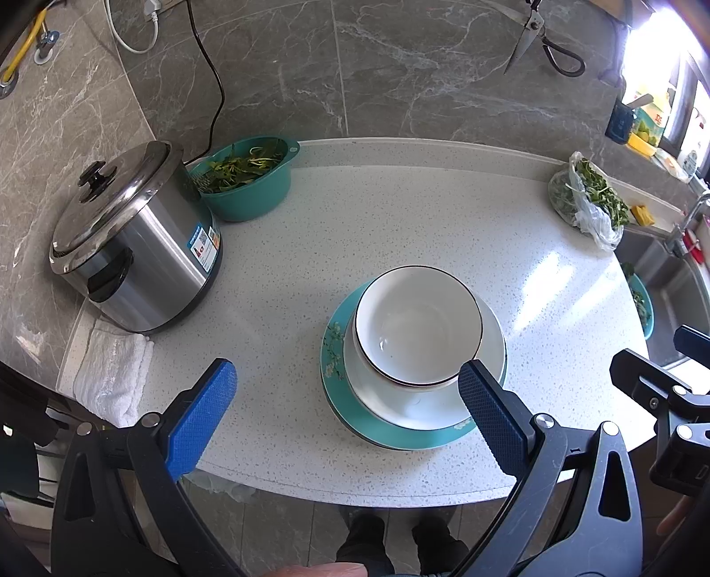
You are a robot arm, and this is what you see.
* **the surface at (380, 160) distance to camera:** 0.52 m
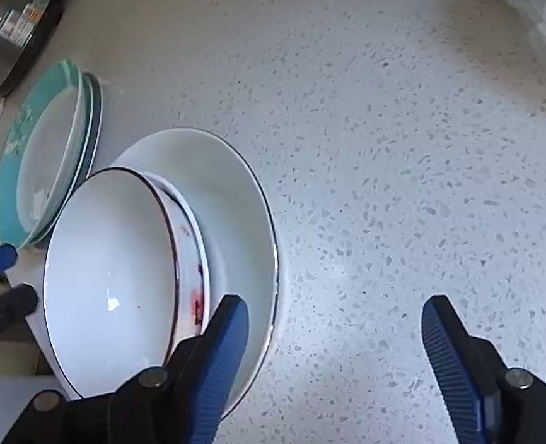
* **the surface at (403, 176) distance to camera:** 0.18 m
